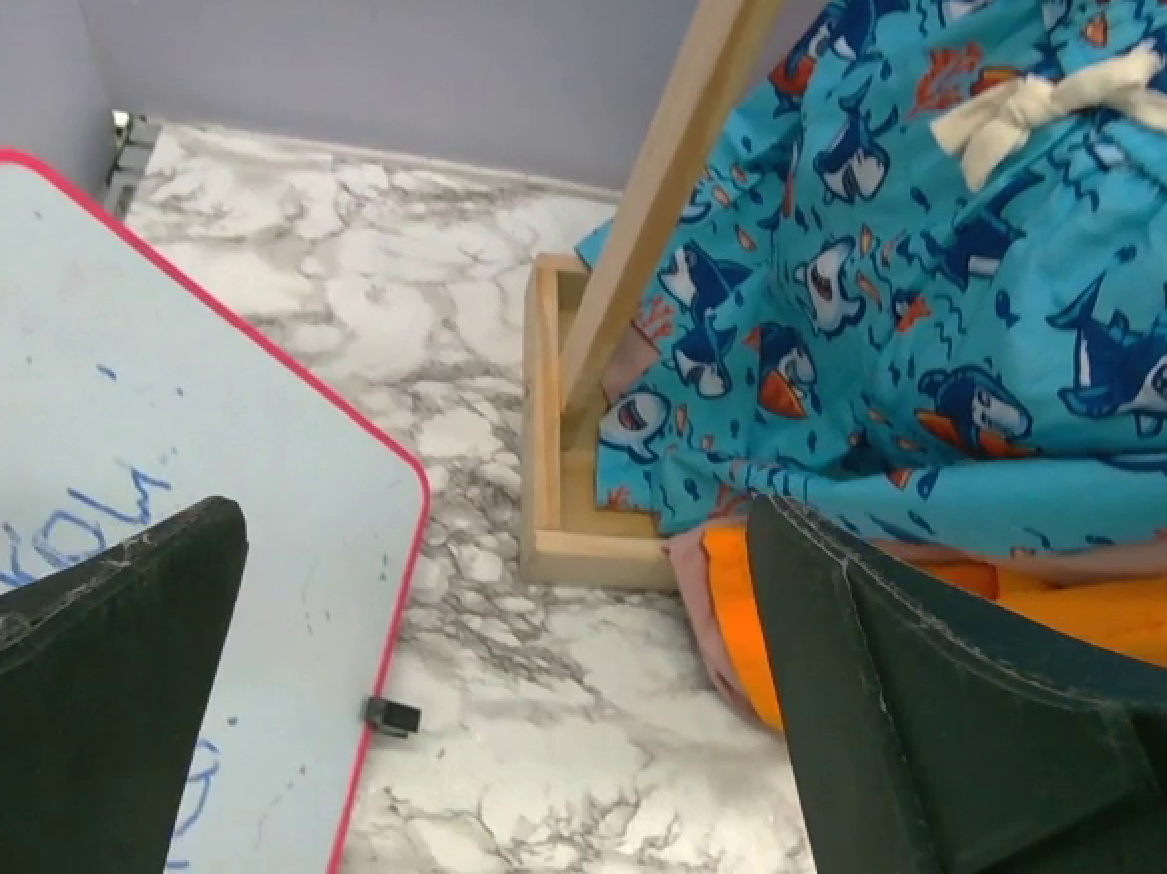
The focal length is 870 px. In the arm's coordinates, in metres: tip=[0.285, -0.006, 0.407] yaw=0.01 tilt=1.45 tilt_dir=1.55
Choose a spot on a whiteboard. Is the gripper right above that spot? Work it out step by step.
Whiteboard: at (38, 395)
Going straight down, the gripper lands at: (376, 826)
Offset right in the image: about -0.162 m
Offset up in the image: about 0.135 m
Image right, in the arm's axes = (cos(yaw), sin(yaw)) = (cos(0.01), sin(0.01)) = (1.000, 0.010)
Image up, in the arm's axes = (-sin(yaw), cos(yaw)) = (-0.010, 1.000)
Move = offset right * image right + offset up * image up = -0.162 * (1.000, 0.010) + 0.135 * (-0.010, 1.000) = (-0.163, 0.133) m
New position = tip + move = (0.285, -0.006) + (-0.163, 0.133) = (0.122, 0.127) m
Distance to move = sqrt((-0.163)^2 + 0.133^2) = 0.210 m
Lined up (within 0.02 m)? 0.210 >= 0.02, so no
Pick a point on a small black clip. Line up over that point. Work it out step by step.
Small black clip: at (395, 719)
Going straight down, the gripper lands at: (376, 826)
Offset right in the image: about 0.003 m
Offset up in the image: about 0.046 m
Image right, in the arm's axes = (cos(yaw), sin(yaw)) = (cos(0.01), sin(0.01)) = (1.000, 0.010)
Image up, in the arm's axes = (-sin(yaw), cos(yaw)) = (-0.010, 1.000)
Move = offset right * image right + offset up * image up = 0.003 * (1.000, 0.010) + 0.046 * (-0.010, 1.000) = (0.003, 0.046) m
New position = tip + move = (0.285, -0.006) + (0.003, 0.046) = (0.288, 0.040) m
Distance to move = sqrt(0.003^2 + 0.046^2) = 0.046 m
Lined up already (within 0.02 m)? 0.046 >= 0.02, so no
